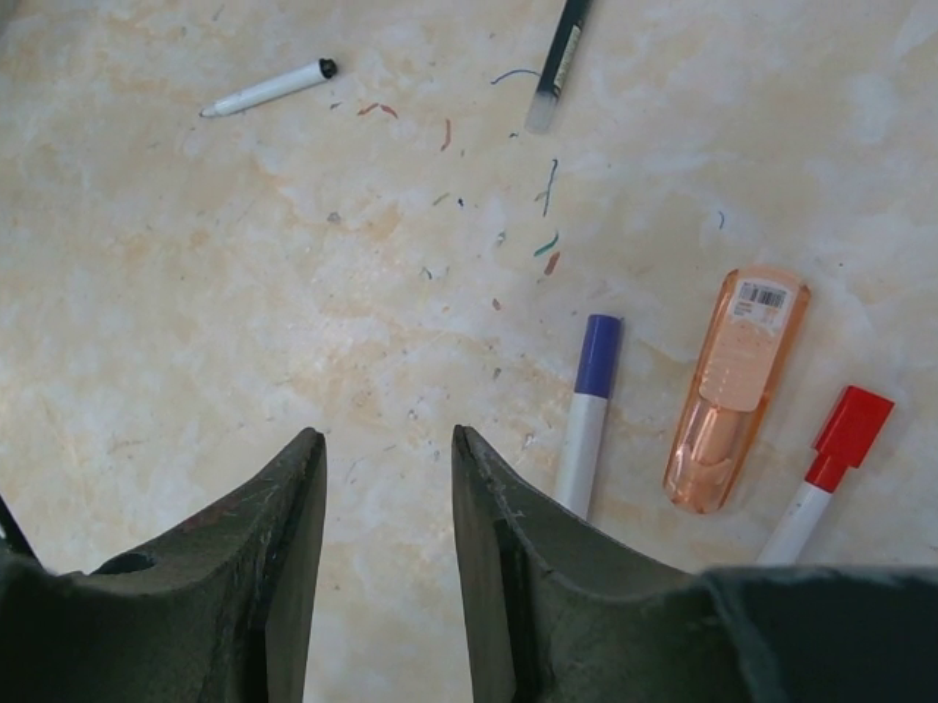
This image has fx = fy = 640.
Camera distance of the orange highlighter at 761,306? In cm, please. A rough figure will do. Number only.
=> 21
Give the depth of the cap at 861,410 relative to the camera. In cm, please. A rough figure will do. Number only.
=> 20
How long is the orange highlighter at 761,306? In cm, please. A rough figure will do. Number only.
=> 9
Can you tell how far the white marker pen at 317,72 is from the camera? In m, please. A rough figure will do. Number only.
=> 0.31
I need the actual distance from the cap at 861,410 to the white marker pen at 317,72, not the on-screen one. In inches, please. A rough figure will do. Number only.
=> 11
